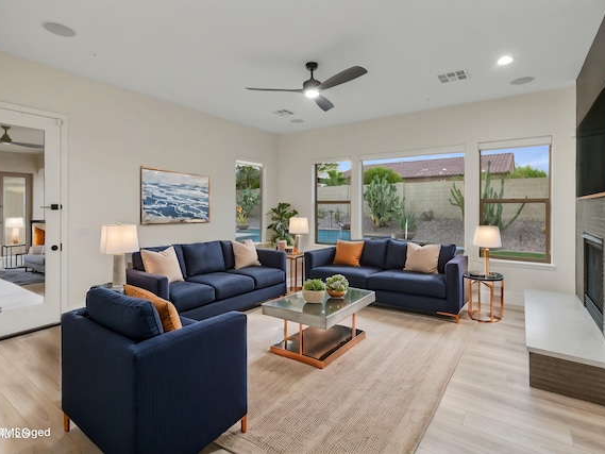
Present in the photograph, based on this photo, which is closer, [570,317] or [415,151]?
[570,317]

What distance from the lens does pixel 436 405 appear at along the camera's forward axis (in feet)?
7.94

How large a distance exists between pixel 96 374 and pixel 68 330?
16.4 inches

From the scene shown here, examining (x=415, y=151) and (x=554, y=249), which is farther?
(x=415, y=151)

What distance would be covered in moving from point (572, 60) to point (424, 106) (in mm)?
1912

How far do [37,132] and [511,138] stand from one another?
237 inches

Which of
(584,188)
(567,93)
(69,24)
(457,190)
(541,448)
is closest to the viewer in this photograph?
(541,448)

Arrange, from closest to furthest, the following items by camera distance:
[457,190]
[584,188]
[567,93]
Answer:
1. [584,188]
2. [567,93]
3. [457,190]

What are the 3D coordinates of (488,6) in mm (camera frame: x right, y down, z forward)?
(1493, -1768, 2826)

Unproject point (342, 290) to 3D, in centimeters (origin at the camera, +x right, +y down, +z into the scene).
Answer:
(40, 64, 349)

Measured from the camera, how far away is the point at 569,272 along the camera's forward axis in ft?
15.3

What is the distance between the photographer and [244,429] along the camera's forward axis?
6.88 feet

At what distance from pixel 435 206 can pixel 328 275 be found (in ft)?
7.40

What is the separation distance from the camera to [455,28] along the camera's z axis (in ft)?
10.3

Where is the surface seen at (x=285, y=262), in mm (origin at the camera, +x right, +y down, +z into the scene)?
(-260, 530, 5217)

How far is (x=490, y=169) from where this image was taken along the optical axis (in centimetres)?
527

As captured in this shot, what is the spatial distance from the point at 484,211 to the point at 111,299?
5.17 metres

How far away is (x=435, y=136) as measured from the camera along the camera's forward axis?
557cm

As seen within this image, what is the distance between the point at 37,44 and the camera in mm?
3313

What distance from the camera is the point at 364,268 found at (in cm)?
520

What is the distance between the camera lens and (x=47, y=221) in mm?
3871

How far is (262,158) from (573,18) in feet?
16.3
